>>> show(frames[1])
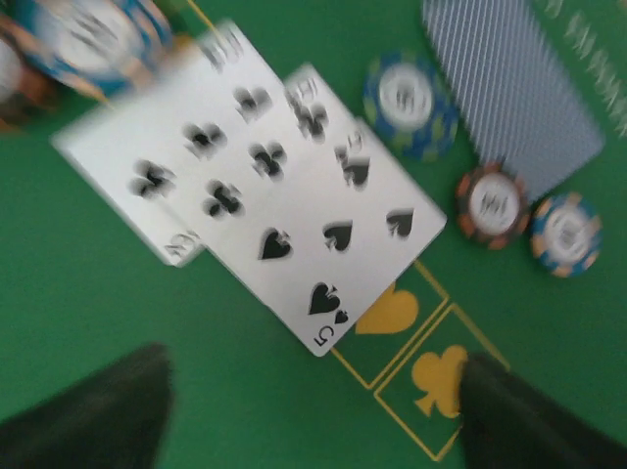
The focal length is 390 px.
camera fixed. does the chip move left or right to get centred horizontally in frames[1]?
left

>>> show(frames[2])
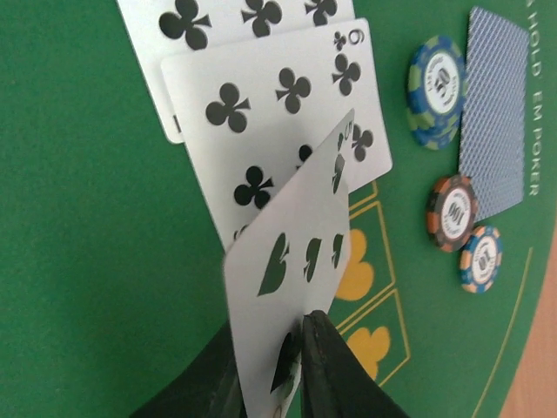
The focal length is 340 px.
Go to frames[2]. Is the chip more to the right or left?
right

